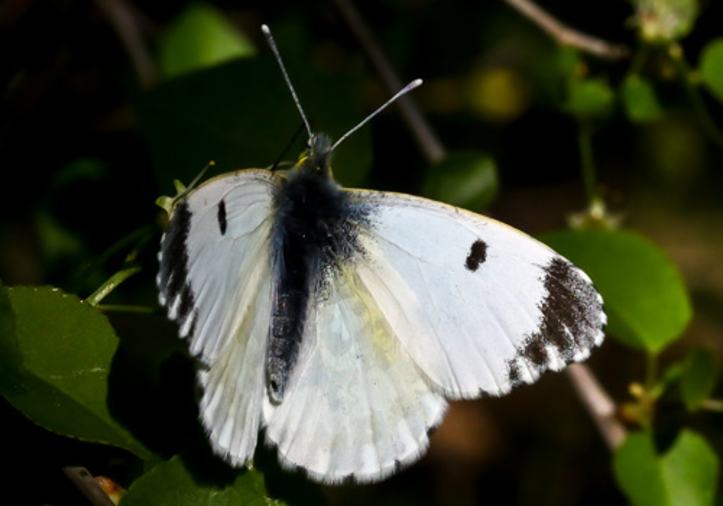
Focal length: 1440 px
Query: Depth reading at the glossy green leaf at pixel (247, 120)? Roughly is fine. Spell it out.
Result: One hundred thirteen millimetres
